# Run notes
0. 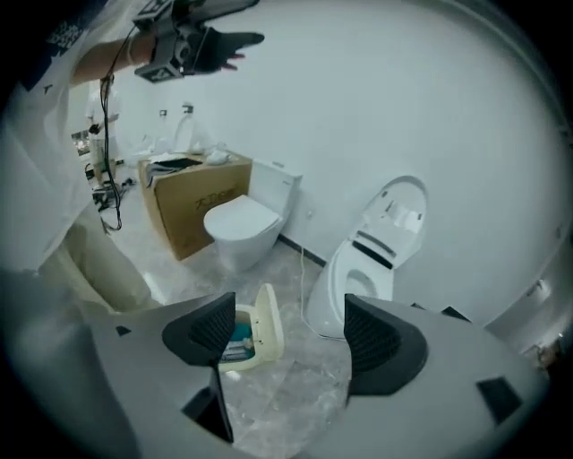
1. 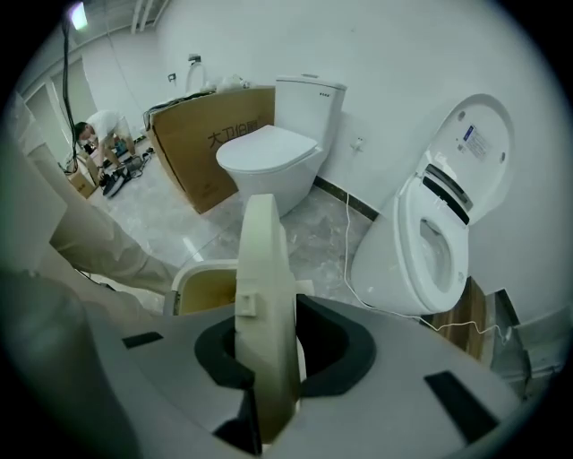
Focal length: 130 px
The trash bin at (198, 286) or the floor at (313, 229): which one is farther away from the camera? the floor
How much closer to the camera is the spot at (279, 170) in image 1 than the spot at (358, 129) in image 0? 17.8 centimeters
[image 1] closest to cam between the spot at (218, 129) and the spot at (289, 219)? the spot at (218, 129)
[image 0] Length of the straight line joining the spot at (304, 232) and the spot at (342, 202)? 41.4 centimeters
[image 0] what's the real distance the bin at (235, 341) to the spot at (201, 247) 72.9 centimeters
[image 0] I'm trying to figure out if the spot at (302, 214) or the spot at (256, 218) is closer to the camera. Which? the spot at (256, 218)
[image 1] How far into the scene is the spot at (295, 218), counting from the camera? 85.1 centimeters
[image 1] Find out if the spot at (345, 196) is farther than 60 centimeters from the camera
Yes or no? yes
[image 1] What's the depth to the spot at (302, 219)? 84.9 centimeters
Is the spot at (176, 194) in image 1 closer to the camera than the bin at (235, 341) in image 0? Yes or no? no
